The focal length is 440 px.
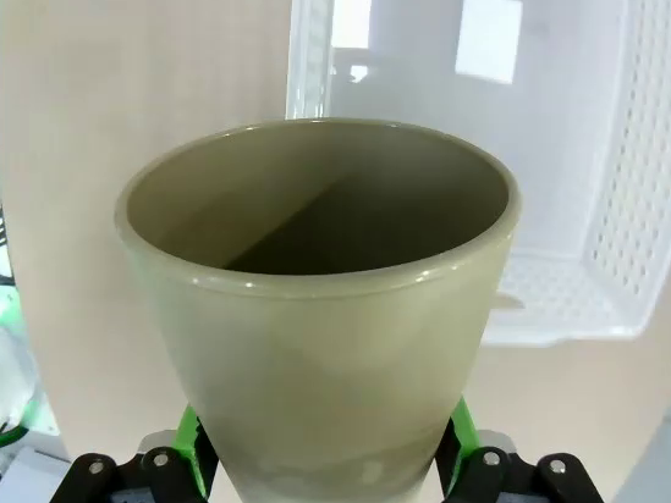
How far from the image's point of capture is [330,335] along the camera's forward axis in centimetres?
6.5

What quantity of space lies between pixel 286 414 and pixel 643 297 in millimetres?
230

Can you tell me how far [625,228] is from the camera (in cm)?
23.3

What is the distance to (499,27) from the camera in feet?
0.729

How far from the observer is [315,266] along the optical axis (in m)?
0.142

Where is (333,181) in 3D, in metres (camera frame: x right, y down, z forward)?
(-0.001, -0.021, 0.131)

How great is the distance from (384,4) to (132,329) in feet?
0.878

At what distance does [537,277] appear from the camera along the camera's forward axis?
0.870 feet

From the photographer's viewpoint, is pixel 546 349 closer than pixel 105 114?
No

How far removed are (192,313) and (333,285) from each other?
23mm

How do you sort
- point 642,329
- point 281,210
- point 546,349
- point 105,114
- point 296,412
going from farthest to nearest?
point 546,349 > point 105,114 > point 642,329 > point 281,210 > point 296,412

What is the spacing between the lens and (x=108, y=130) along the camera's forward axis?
23.9 cm

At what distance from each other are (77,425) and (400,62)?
385 mm

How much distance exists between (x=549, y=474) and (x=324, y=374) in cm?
6.3

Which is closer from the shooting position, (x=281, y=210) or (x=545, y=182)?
(x=281, y=210)

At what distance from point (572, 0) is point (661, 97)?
0.079m

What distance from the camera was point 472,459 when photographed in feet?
0.316

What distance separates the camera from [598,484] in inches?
14.66

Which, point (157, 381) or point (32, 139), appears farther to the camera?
point (157, 381)

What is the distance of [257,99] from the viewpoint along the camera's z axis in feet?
0.778

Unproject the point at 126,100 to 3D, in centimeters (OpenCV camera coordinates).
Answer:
(-12.4, -9.1, 23.4)

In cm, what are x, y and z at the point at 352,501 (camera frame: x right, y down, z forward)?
(0.5, 6.2, 9.9)

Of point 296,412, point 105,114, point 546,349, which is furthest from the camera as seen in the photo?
point 546,349
